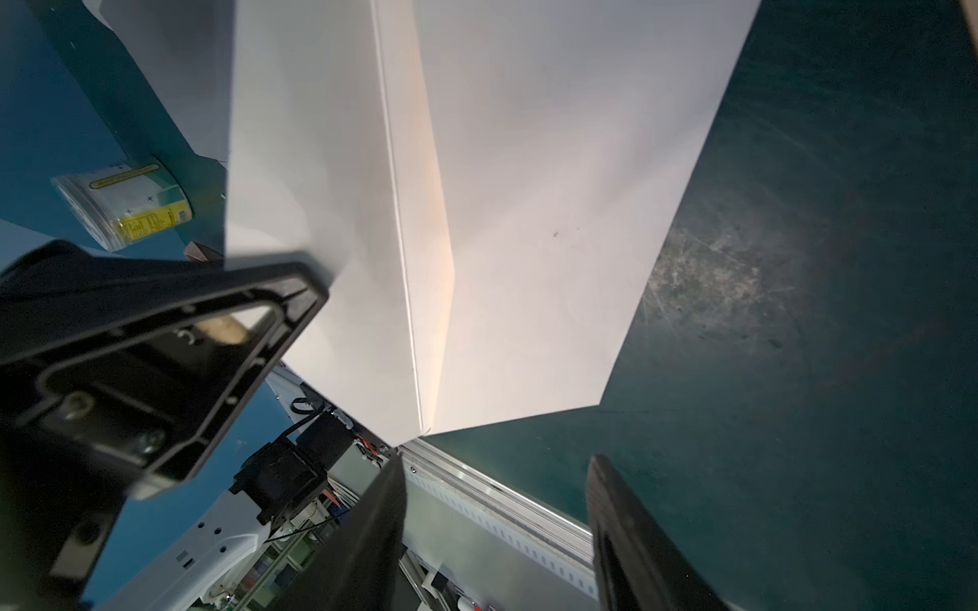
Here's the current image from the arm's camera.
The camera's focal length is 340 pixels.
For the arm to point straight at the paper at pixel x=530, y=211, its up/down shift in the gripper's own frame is 45 millimetres up.
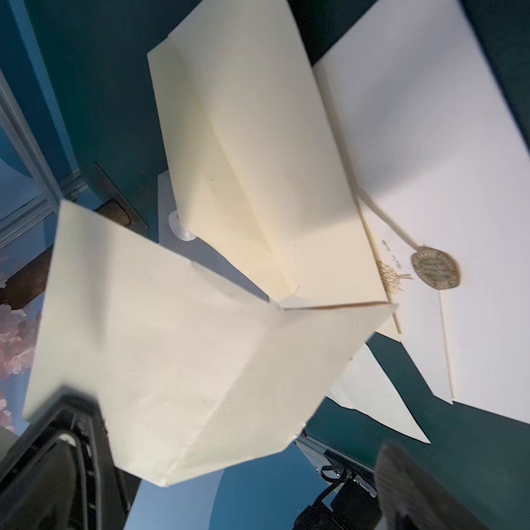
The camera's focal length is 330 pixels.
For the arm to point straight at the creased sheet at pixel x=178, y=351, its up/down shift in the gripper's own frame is 21 millimetres up.
